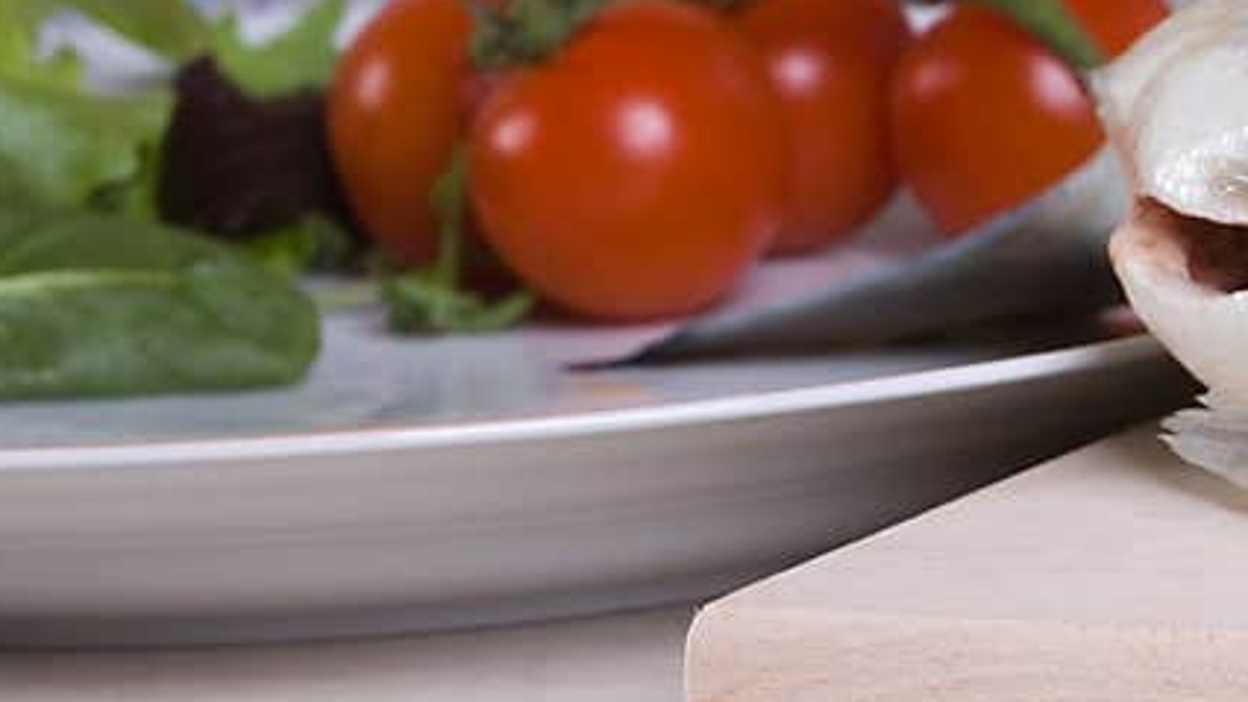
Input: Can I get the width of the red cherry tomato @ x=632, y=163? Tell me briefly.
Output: 3.1 cm wide.
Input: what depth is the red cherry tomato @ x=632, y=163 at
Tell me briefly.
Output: Looks like 64.6 cm.
